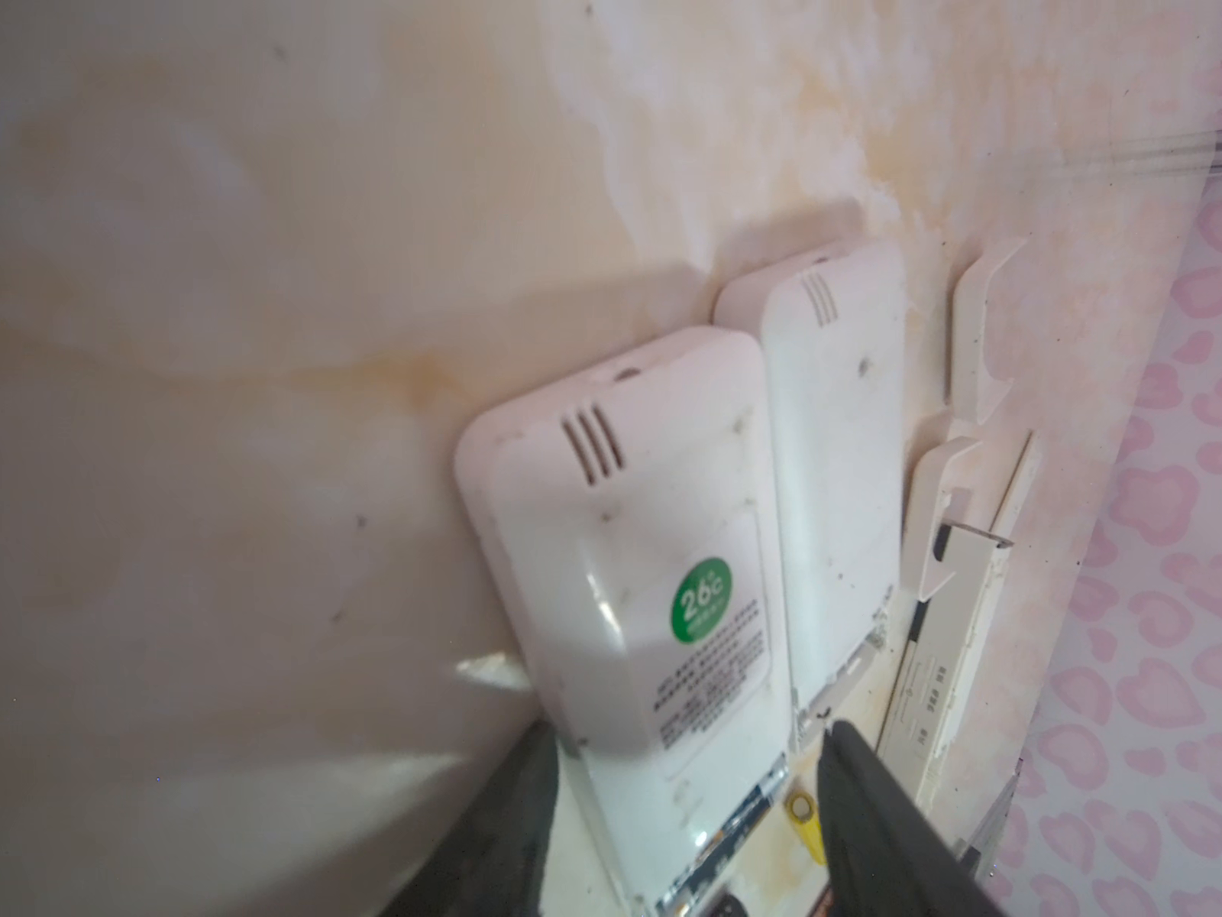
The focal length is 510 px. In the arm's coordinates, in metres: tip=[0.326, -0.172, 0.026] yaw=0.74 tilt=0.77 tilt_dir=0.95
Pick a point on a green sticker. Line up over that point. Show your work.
Green sticker: at (703, 594)
Spot straight below the gripper: (682, 755)
Error right in the picture ≈ 0.004 m
Error up in the picture ≈ 0.030 m
Picture right, in the arm's axes = (cos(yaw), sin(yaw)) = (cos(0.74), sin(0.74)) = (0.738, 0.674)
Picture up, in the arm's axes = (-sin(yaw), cos(yaw)) = (-0.674, 0.738)
Move = error right × picture right + error up × picture up = 0.004 × (0.738, 0.674) + 0.030 × (-0.674, 0.738) = (-0.017, 0.025) m
Target = tip + move = (0.326, -0.172) + (-0.017, 0.025) = (0.309, -0.147) m
Distance to move = √((-0.017)² + 0.025²) = 0.030 m
Lined up to begin with (within 0.02 m)? 0.030 ≥ 0.02, so no
